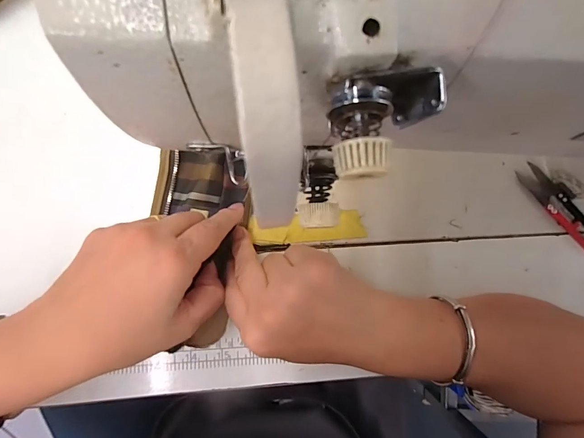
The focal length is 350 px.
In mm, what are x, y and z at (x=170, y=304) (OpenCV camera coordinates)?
(-72, 51, 209)

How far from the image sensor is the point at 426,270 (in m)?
0.303

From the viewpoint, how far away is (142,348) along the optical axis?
0.205 m

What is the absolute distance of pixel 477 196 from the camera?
30.6 cm

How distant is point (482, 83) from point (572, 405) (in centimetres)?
25.0

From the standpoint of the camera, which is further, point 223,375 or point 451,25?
point 223,375

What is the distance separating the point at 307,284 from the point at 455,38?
0.159 meters

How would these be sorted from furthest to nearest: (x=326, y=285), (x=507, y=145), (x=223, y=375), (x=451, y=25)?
(x=223, y=375), (x=326, y=285), (x=507, y=145), (x=451, y=25)

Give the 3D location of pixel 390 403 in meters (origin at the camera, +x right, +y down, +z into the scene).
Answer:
(0.128, 0.240, 0.450)

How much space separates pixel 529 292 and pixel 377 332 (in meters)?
0.165

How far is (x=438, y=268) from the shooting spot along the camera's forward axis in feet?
0.996

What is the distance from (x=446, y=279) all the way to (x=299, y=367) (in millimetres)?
148

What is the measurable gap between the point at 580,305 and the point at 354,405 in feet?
0.893

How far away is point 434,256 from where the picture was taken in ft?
1.000

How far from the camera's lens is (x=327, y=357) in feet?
0.750

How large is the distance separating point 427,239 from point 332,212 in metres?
0.168

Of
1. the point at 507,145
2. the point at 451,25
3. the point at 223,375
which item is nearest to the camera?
the point at 451,25

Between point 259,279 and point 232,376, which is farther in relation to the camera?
point 232,376

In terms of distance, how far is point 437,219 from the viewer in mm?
306

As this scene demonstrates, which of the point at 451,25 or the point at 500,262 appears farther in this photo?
the point at 500,262

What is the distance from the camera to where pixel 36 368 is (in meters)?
0.192

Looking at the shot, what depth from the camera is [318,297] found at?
21.7 centimetres

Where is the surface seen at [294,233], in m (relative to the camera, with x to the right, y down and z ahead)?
(0.002, 0.013, 0.297)
